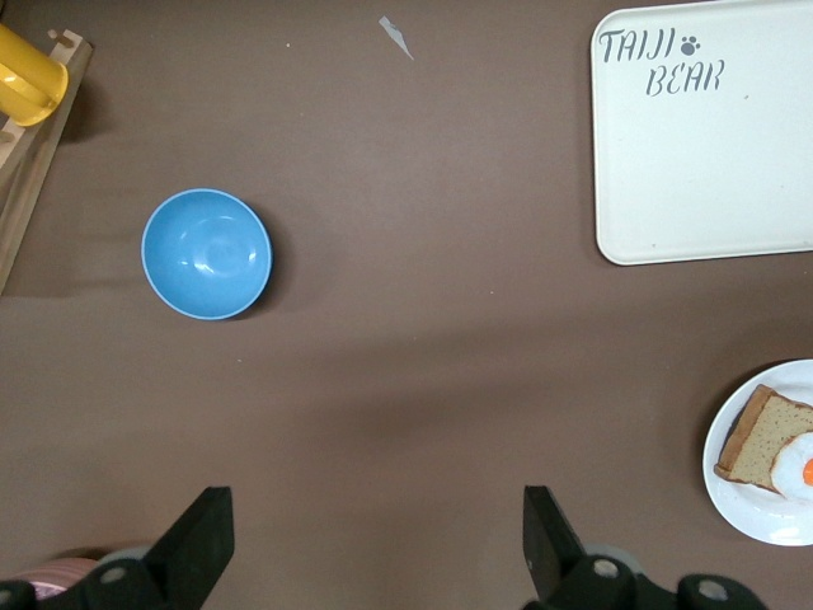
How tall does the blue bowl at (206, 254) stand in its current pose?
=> about 1.7 inches
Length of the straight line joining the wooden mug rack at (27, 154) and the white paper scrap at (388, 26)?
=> about 16.2 inches
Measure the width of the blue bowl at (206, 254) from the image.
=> about 5.3 inches
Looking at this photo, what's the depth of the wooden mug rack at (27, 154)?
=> about 20.7 inches
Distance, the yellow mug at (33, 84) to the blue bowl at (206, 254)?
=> about 8.3 inches
